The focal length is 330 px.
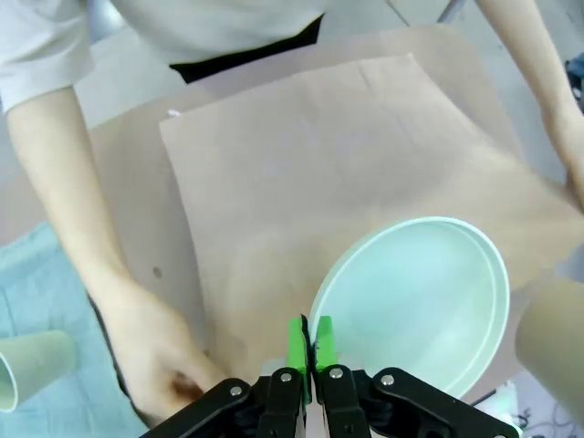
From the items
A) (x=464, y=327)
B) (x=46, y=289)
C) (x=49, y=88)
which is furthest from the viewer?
(x=46, y=289)

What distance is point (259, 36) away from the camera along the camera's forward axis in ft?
1.284

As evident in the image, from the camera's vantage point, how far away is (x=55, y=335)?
14.21 inches

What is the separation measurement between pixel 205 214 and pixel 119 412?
12.17 inches

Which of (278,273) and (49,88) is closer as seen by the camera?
(49,88)

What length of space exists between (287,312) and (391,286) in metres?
0.226

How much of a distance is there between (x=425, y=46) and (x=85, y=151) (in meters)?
0.551

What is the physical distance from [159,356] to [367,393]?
0.170 meters

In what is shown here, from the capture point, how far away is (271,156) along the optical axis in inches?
16.32

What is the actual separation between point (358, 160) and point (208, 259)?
0.738ft

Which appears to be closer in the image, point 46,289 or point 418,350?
point 418,350

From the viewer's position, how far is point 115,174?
40.5cm

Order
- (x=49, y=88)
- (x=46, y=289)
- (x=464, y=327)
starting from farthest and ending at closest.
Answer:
(x=46, y=289) → (x=49, y=88) → (x=464, y=327)

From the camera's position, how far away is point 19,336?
31.6 cm

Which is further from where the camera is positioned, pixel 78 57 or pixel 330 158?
pixel 330 158

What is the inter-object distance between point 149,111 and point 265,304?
30.4 cm

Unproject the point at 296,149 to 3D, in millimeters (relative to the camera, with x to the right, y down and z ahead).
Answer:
(13, -99, 417)

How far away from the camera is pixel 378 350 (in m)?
0.158

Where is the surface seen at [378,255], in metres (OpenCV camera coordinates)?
(0.042, 0.014, 0.147)

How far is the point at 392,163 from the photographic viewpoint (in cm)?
41.2

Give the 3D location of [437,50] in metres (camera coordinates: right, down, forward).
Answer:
(0.273, -0.316, 0.495)

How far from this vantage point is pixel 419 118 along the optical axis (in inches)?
16.83

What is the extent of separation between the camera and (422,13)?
1315 millimetres
